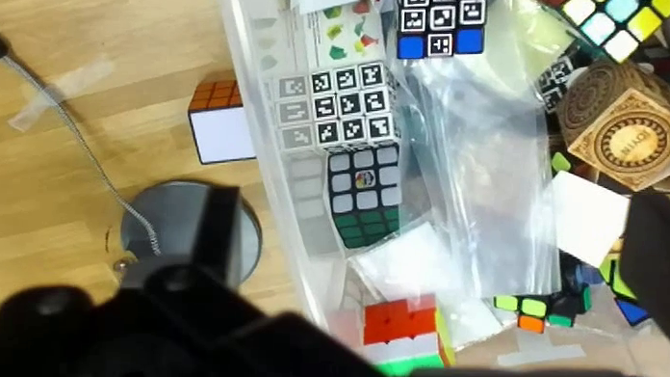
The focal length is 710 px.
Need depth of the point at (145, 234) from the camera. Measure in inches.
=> Around 29.3 in
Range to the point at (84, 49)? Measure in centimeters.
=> Around 63.4 cm
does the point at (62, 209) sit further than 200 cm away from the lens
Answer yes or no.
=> No
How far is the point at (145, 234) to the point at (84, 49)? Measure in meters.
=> Around 0.210 m
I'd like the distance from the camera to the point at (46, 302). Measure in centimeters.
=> Around 10.5 cm
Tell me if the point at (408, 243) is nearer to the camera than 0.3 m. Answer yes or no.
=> No
